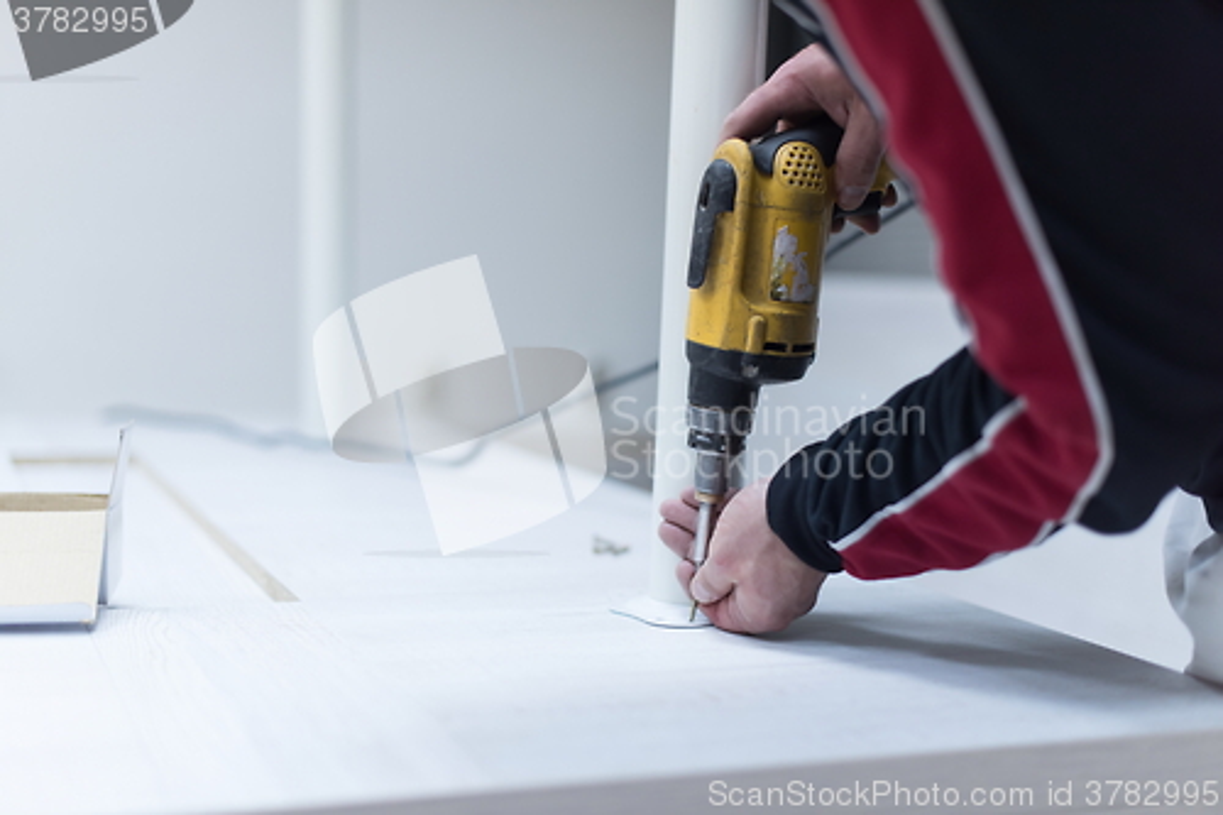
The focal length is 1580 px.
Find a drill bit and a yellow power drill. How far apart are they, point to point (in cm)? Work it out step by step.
Drill bit: at (700, 547), depth ≈ 105.7 cm
Yellow power drill: at (757, 287), depth ≈ 99.2 cm
Gap in the image plane ≈ 17.2 cm
Depth gap = 105.7 − 99.2 = 6.5 cm
Straight-line distance = √(gap in the image plane² + depth gap²) = √(17.2² + 6.5²) = 18.4 cm
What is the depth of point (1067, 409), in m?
0.81
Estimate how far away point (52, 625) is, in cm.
97.9
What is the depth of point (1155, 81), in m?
0.84
